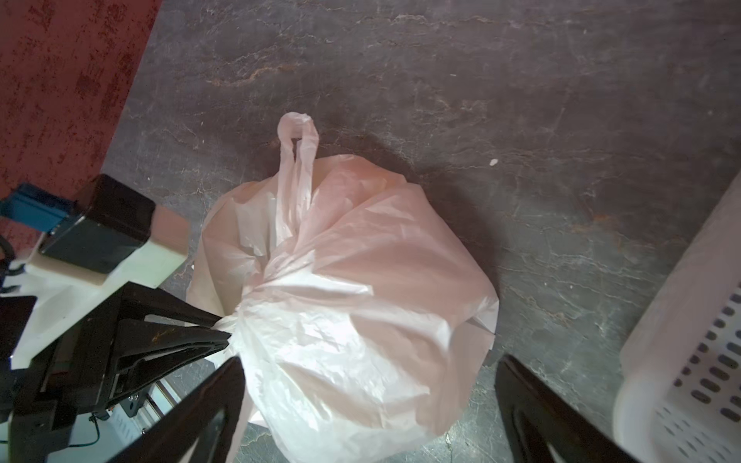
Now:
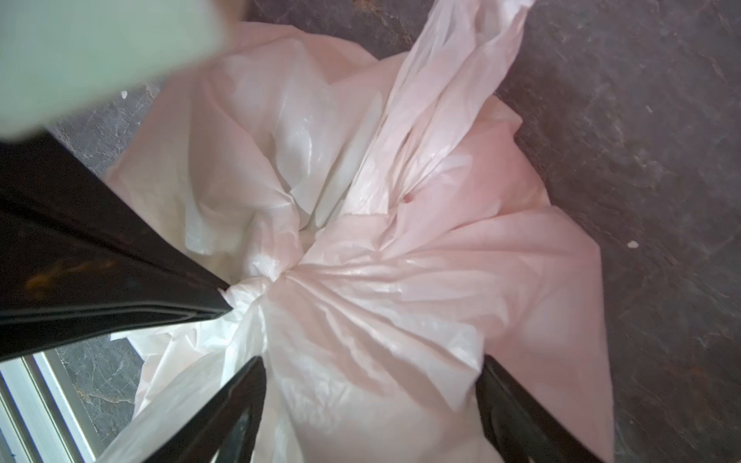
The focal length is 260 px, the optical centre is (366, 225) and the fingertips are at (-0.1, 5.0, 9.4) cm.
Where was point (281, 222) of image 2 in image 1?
[250, 270]
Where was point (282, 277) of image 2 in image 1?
[252, 291]
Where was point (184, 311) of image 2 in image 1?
[208, 344]
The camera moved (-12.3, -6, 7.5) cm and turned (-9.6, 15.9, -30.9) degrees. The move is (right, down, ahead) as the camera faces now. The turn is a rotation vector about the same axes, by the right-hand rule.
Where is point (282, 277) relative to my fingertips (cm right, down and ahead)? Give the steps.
Match in image 1: (252, 291)
Lens distortion: small
Corrected for the turn = (252, 291) rotated by (9.6, -15.9, 30.9) degrees = (146, 155)
Shift in x = 146 − 282 = -136 px
Pixels from centre = 146 − 366 = -220 px
Depth = (focal length × move right − pixels from centre × move ahead) ÷ shift = (260 × (-12.3) − (-220) × 7.5) ÷ (-136) = (-3198 − (-1650)) ÷ (-136) = -1548 ÷ (-136) = 11.4 cm
Right of the camera ≈ -3.7 cm
Down from the camera ≈ 2.1 cm
From the fingertips = (right, down, depth) − fingertips = (-3.7, 2.1, 11.4) − (-0.1, 5.0, 9.4) = (-3.6, -2.9, 2.0) cm
Between the fingers? no
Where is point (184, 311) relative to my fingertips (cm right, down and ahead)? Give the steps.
Match in image 1: (208, 344)
Lens distortion: small
Corrected for the turn = (208, 344) rotated by (9.6, -15.9, 30.9) degrees = (56, 181)
Shift in y = 181 − 311 = -130 px
Pixels from centre = 181 − 225 = -44 px
Depth = (focal length × move down − pixels from centre × move ahead) ÷ shift = (260 × (-6) − (-44) × 7.5) ÷ (-130) = (-1560 − (-330)) ÷ (-130) = -1230 ÷ (-130) = 9.5 cm
Right of the camera = (x − centre x) × depth ÷ focal length = (184 − 366) × 9.5 ÷ 260 = -6.7 cm
Down from the camera = (y − centre y) × depth ÷ focal length = (311 − 225) × 9.5 ÷ 260 = 3.1 cm
From the fingertips = (right, down, depth) − fingertips = (-6.7, 3.1, 9.5) − (-0.1, 5.0, 9.4) = (-6.6, -1.9, 0.1) cm
Between the fingers? no
